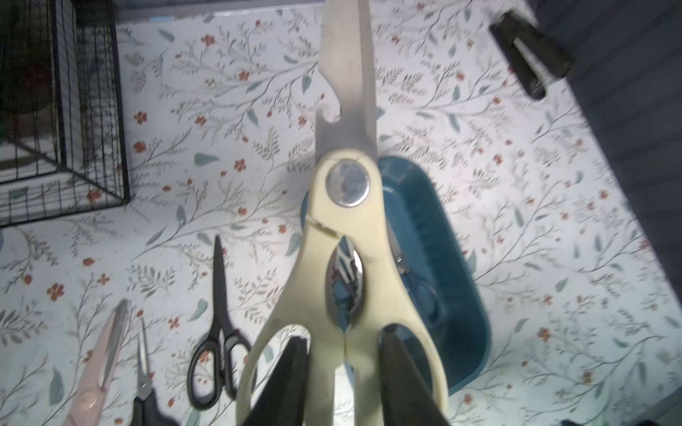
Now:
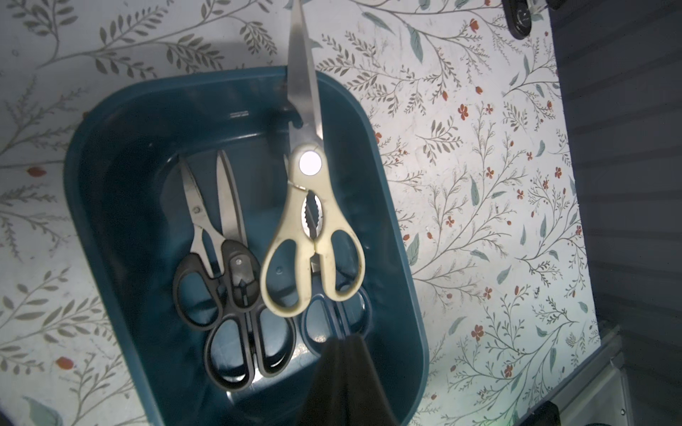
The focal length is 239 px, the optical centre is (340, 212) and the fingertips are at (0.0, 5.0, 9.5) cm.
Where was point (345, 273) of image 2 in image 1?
[417, 274]
